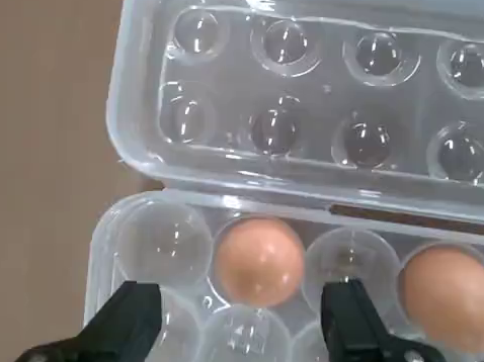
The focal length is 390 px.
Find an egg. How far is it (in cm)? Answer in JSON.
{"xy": [260, 253], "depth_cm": 17.6}
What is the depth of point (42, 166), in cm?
22.1
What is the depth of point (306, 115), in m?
0.20
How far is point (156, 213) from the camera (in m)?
0.20
